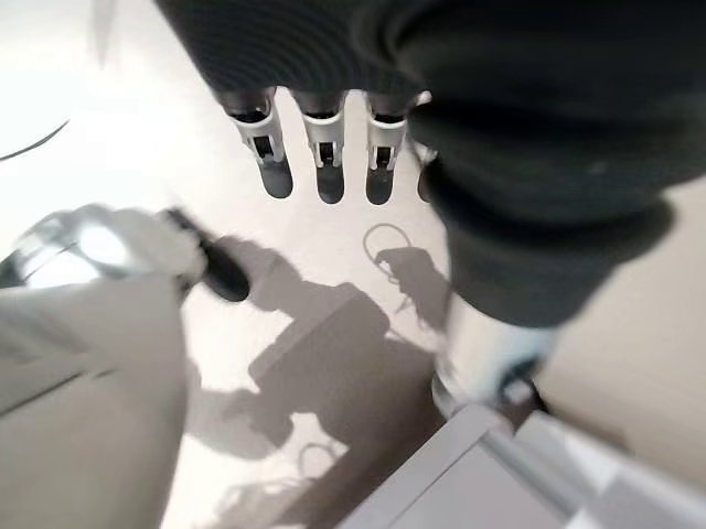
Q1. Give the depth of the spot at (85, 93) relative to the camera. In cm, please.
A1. 52.8 cm

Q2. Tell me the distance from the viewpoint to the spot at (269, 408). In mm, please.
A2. 654 mm

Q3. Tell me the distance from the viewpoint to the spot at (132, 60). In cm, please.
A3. 53.8 cm

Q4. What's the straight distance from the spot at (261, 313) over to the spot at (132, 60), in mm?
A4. 453 mm

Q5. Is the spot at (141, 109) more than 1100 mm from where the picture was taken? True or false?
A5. false

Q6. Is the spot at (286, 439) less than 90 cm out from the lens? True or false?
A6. true

